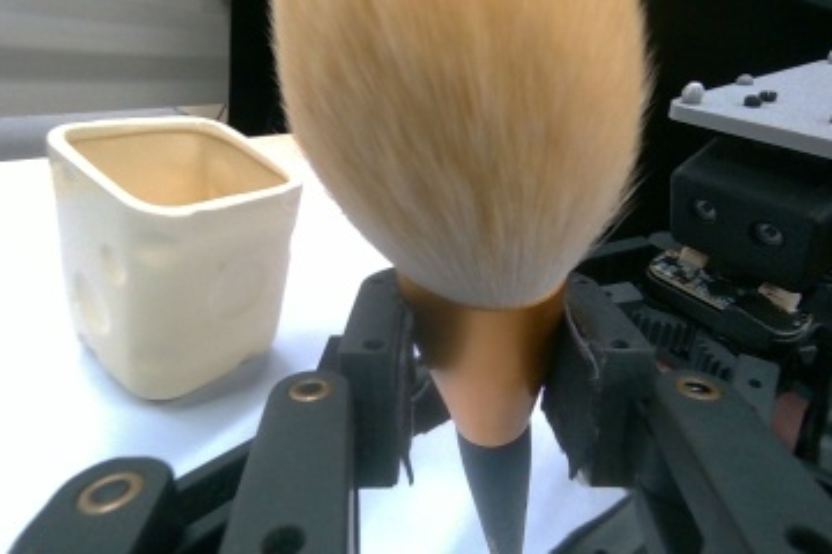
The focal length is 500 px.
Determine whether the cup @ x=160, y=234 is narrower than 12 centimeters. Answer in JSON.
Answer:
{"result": true}
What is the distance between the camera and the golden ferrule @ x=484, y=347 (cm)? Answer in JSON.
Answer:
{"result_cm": 8.6}
